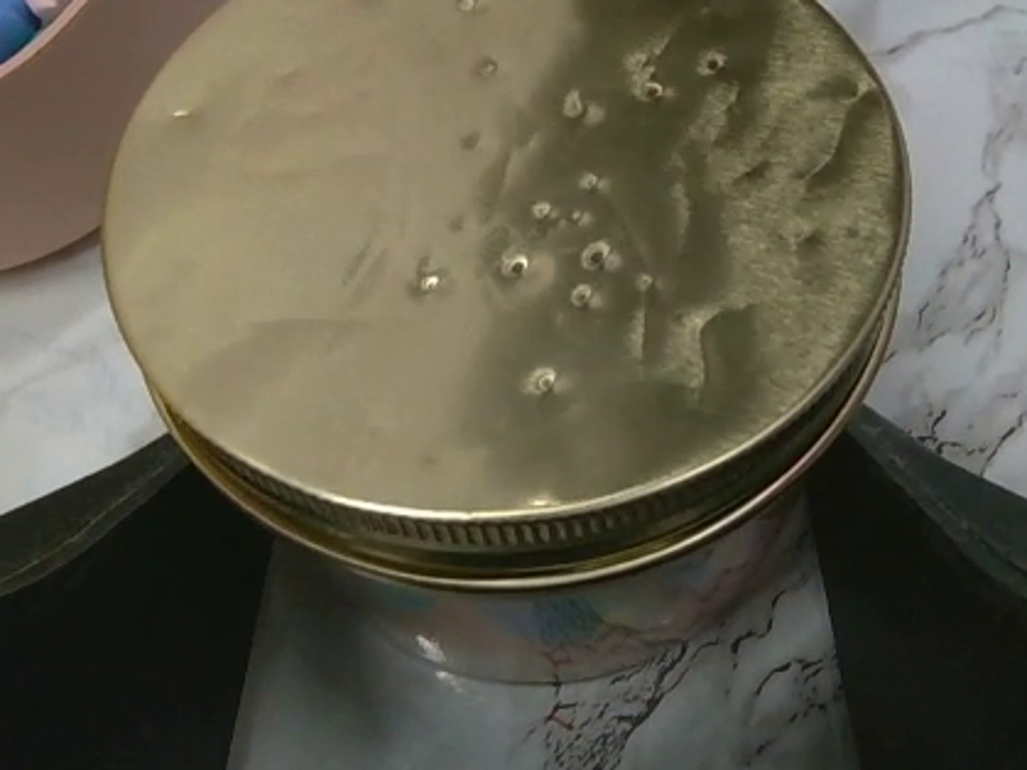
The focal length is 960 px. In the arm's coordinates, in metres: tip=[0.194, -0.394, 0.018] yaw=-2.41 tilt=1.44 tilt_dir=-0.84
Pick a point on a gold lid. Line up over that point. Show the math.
Gold lid: at (503, 224)
Going straight down, the gripper lands at: (558, 412)
Offset right in the image: about -0.002 m
Offset up in the image: about -0.009 m (measured in the arm's xy plane; from this camera angle, the point appears above the landing spot)
Image right, in the arm's axes = (cos(yaw), sin(yaw)) = (cos(-2.41), sin(-2.41)) = (-0.744, -0.668)
Image up, in the arm's axes = (-sin(yaw), cos(yaw)) = (0.668, -0.744)
Move = offset right * image right + offset up * image up = -0.002 * (-0.744, -0.668) + (-0.009) * (0.668, -0.744) = (-0.005, 0.008) m
Target = tip + move = (0.194, -0.394) + (-0.005, 0.008) = (0.189, -0.386) m
Distance to move = sqrt((-0.005)^2 + 0.008^2) = 0.009 m
Lined up already (within 0.02 m)? 0.009 < 0.02, so yes
